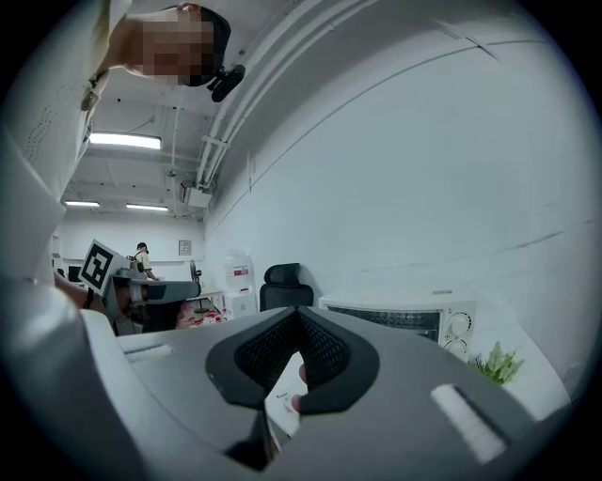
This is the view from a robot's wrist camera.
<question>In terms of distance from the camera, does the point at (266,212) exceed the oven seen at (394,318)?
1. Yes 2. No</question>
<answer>1. Yes</answer>
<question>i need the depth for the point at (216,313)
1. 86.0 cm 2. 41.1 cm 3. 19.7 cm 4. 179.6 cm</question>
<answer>4. 179.6 cm</answer>
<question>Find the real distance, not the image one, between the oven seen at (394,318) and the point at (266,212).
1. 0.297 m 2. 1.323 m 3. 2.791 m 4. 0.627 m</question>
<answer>2. 1.323 m</answer>
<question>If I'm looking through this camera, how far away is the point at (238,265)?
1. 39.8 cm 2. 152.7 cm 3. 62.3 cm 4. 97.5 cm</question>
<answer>2. 152.7 cm</answer>
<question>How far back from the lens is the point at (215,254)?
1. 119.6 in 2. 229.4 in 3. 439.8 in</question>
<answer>1. 119.6 in</answer>
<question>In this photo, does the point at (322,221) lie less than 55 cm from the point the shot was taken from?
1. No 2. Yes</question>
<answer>1. No</answer>
